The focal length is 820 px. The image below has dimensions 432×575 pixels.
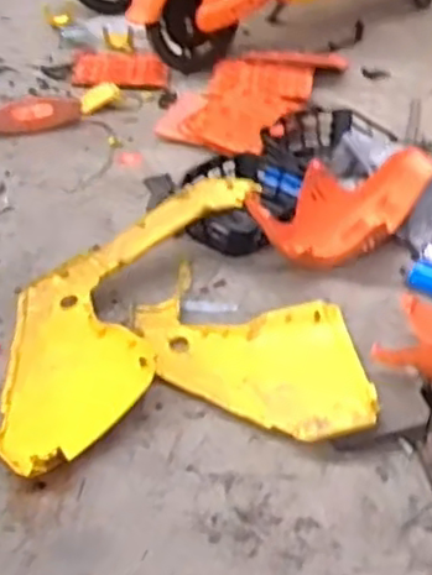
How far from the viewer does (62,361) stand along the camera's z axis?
1.536 meters

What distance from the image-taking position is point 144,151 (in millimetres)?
2340

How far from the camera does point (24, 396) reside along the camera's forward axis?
1.482m

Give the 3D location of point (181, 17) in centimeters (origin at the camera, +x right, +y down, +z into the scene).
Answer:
(-11.4, -88.1, 268.9)

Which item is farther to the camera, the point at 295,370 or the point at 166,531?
the point at 295,370

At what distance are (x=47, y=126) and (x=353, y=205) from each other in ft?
3.215

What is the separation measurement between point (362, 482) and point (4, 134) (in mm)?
1469

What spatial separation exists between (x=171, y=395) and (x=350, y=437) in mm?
334

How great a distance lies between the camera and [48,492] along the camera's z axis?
1359 mm

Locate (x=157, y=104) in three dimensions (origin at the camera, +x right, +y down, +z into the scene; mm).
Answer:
(-184, -576, 2583)

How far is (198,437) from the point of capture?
4.768 ft

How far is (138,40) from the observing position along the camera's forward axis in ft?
9.367

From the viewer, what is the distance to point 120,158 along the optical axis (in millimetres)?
2330

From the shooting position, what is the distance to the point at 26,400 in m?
1.477

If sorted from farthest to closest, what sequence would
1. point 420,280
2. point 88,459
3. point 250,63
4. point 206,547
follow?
point 250,63
point 420,280
point 88,459
point 206,547

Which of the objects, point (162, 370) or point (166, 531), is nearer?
point (166, 531)

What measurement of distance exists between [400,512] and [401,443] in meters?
0.136

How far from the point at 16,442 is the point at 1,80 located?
1.589m

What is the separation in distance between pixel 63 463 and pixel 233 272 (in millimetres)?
656

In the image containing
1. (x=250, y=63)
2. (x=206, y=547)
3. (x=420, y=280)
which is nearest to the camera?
(x=206, y=547)

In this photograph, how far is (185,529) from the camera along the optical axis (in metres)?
1.309

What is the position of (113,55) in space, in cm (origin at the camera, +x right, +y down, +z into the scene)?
(-34.9, -78.8, 278.0)

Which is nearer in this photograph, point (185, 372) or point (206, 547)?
point (206, 547)
